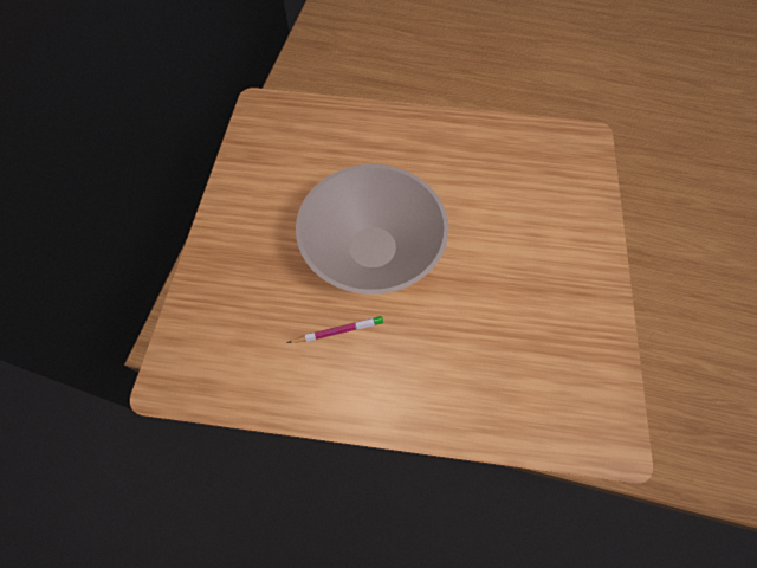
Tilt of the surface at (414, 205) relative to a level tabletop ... 44 deg
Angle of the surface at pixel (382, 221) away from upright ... 49 deg
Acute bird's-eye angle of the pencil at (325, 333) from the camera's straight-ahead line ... 75 deg
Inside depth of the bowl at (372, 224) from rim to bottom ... 4.7 centimeters
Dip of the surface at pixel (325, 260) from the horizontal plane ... 44 deg
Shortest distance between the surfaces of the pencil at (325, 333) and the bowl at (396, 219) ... 3.4 centimeters
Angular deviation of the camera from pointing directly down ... 26 deg
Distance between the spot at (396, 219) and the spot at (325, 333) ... 15.5 centimeters
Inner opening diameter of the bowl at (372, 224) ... 15.1 centimeters
